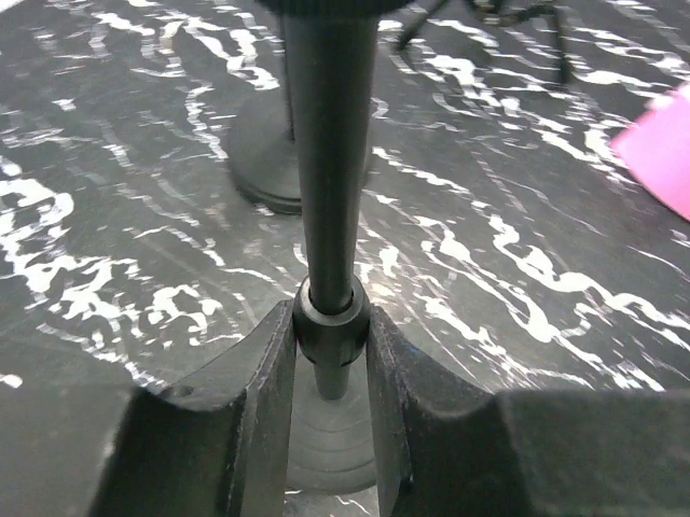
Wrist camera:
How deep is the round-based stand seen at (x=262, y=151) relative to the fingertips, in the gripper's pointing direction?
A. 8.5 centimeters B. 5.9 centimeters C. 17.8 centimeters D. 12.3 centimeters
C
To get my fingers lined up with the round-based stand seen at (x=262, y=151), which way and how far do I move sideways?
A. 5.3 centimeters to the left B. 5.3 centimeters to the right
A
